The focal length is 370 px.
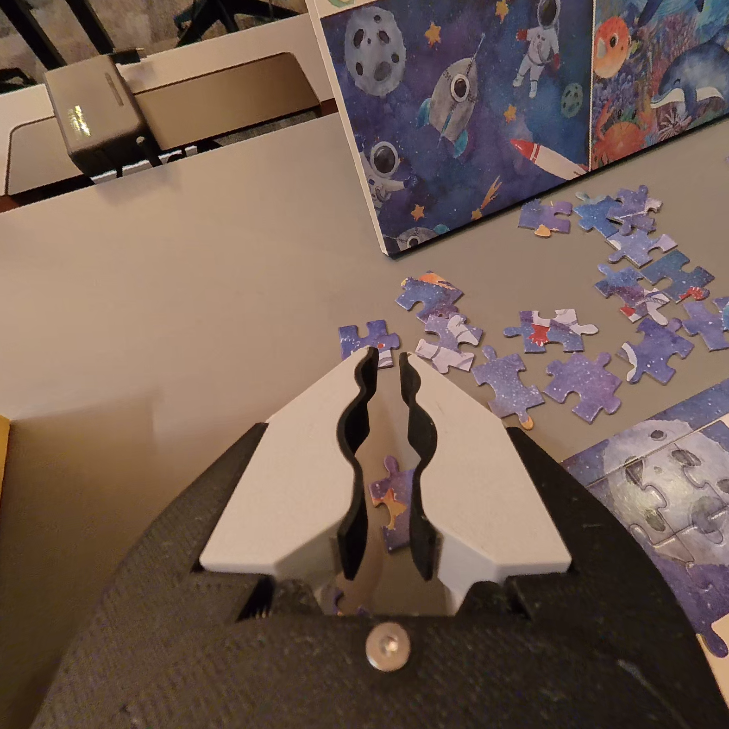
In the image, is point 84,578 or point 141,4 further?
point 141,4

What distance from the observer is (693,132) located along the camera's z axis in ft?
0.85

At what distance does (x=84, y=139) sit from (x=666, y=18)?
0.39 m

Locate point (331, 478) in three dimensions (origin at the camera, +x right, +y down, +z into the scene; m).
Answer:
(-0.007, 0.025, 0.080)

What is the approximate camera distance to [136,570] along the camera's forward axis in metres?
0.06

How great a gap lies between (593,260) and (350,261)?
149mm

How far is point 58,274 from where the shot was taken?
273 millimetres

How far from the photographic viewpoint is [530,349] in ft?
0.64

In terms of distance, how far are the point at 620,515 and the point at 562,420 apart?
4.8 cm

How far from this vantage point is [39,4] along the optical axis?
2.40 metres

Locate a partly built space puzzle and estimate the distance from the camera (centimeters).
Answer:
[681, 501], 14.9 centimeters

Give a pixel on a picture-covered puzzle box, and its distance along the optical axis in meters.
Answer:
(480, 116), 0.216 meters

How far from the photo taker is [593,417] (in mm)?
173

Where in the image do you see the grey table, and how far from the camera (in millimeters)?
(167, 308), 246 millimeters

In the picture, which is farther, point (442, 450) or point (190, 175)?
point (190, 175)

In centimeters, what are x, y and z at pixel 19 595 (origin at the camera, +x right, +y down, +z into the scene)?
(-15.2, 10.5, 17.3)

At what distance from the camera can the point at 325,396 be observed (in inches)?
4.26

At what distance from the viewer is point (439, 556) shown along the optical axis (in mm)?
68

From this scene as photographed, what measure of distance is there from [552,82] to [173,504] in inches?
10.99

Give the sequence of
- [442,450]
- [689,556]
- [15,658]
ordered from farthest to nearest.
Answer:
[15,658] → [689,556] → [442,450]
